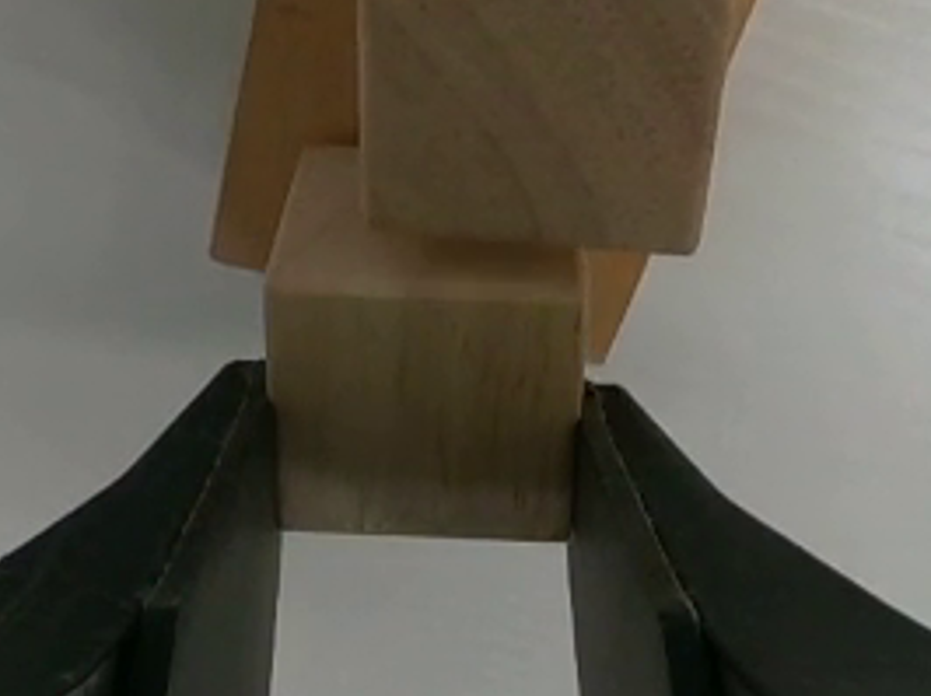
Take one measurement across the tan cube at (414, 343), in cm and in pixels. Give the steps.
True size ≈ 2.9 cm
Endpoints: (269, 337), (584, 350)
Size in pixels = √((584 − 269)² + (350 − 337)²) = 315 px
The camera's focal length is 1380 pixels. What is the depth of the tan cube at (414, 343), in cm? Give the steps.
Depth = focal length × true size / size in pixels = 1380 × 2.9 / 315 = 12.7 cm
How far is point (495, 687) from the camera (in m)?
0.220
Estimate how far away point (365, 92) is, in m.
0.117
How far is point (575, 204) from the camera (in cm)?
12.0
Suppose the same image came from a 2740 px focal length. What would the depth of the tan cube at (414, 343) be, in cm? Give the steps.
Depth = focal length × true size / size in pixels = 2740 × 2.9 / 315 = 25.2 cm
